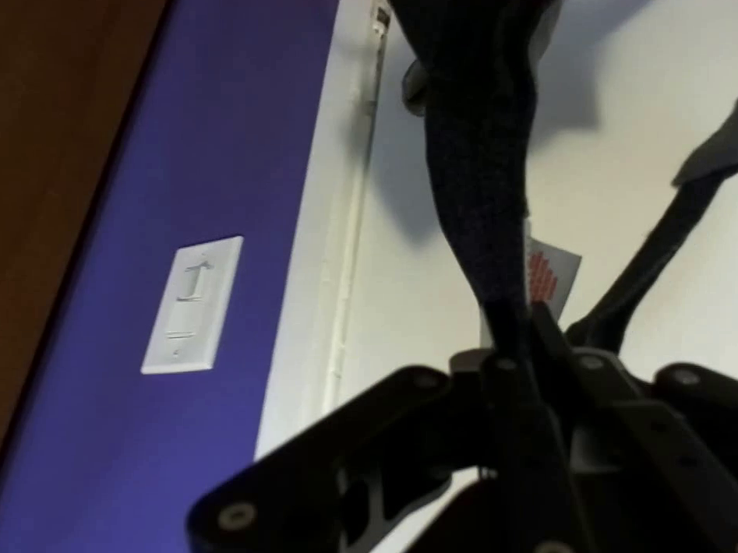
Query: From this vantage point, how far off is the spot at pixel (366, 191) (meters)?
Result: Roughly 0.474 meters.
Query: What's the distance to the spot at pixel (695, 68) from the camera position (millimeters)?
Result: Roughly 386 millimeters.
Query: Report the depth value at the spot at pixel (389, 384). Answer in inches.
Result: Roughly 4.7 inches.
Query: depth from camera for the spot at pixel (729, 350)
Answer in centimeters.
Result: Roughly 32.6 centimeters.
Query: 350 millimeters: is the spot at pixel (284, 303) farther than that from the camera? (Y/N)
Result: Y.
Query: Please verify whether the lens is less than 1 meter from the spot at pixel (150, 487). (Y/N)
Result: Y.
